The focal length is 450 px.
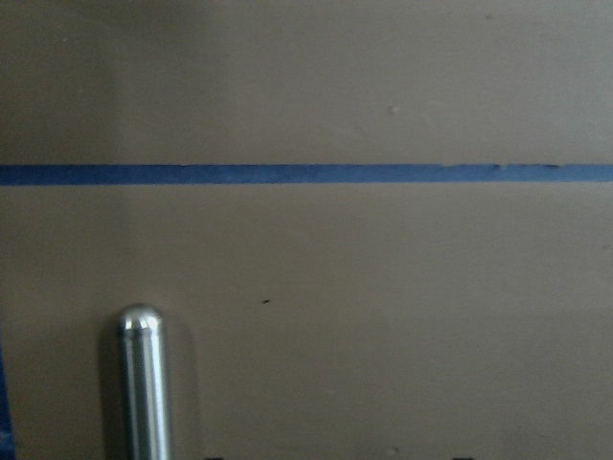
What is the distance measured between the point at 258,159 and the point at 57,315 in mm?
127

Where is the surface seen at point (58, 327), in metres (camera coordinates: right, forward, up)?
(-0.124, 0.223, -0.047)

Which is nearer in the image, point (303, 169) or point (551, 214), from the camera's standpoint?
point (303, 169)

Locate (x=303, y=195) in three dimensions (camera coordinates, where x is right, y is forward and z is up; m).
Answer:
(-0.002, 0.231, 0.020)

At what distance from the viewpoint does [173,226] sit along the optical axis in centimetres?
22.4

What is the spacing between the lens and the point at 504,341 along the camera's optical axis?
25.8 centimetres

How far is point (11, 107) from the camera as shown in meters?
0.207

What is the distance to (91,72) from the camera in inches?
8.27

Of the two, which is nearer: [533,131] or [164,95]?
[164,95]

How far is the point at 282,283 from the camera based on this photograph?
0.774 ft

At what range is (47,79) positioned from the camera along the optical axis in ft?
0.681

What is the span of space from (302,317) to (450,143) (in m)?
0.123

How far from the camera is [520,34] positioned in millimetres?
236

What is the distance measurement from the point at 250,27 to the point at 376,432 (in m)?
0.228

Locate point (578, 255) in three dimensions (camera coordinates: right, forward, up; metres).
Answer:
(0.158, 0.258, -0.013)

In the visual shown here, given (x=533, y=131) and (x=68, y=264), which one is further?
(x=533, y=131)

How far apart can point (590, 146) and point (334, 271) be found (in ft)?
0.528

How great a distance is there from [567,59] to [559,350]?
166 mm

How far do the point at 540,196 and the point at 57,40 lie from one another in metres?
0.260

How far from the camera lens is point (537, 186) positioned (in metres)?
0.249

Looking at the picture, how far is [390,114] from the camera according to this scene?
23.2cm
